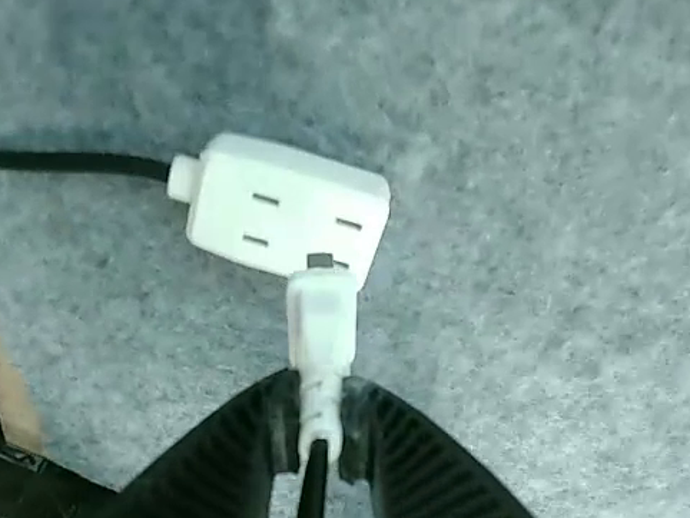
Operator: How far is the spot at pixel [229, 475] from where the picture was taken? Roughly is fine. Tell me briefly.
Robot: 98 millimeters.
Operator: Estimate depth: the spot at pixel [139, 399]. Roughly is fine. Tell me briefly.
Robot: Maybe 216 millimeters.
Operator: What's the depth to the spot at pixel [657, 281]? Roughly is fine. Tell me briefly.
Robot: Estimated at 191 millimeters.
